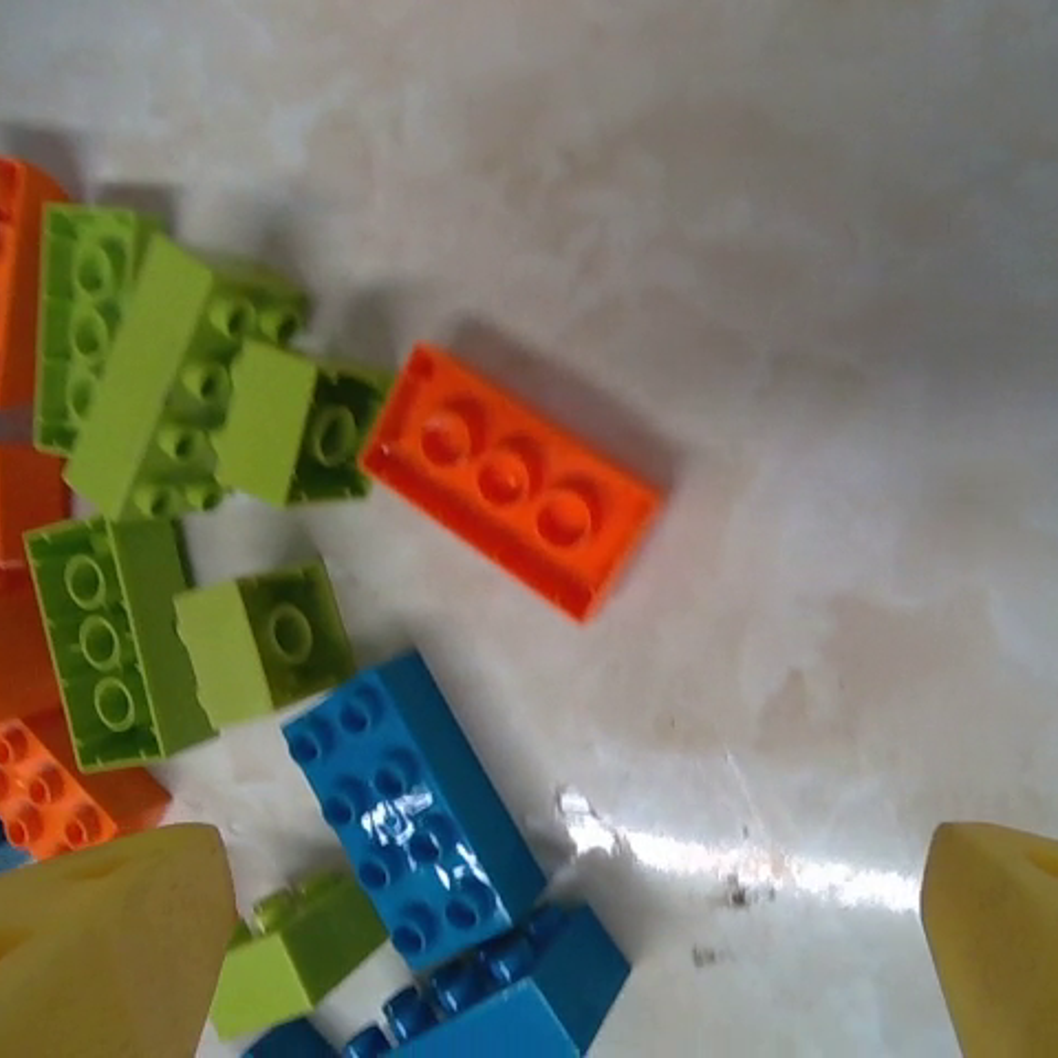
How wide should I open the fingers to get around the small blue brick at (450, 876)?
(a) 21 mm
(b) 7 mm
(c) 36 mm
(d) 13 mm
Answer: (c)
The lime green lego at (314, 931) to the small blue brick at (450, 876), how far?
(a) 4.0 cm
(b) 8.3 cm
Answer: (a)
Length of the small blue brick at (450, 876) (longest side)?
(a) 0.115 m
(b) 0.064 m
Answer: (b)
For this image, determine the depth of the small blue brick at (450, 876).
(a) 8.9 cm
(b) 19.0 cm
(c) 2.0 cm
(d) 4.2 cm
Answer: (b)
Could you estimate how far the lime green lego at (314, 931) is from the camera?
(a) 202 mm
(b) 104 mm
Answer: (a)
